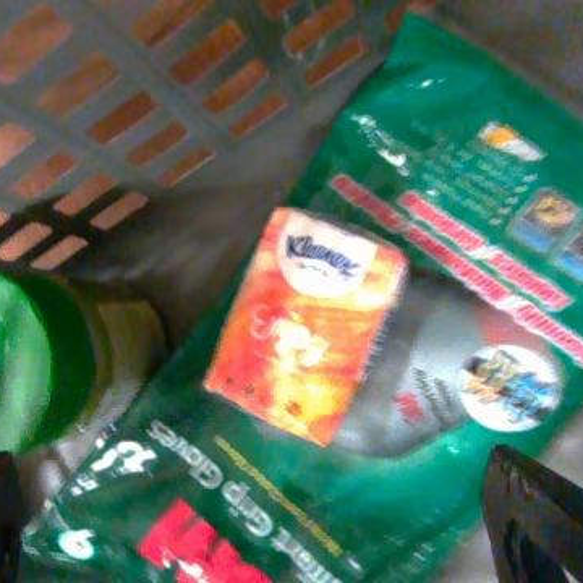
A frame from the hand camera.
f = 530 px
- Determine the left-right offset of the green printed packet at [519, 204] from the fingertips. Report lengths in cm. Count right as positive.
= 9.6
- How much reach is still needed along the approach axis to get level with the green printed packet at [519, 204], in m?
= 0.115
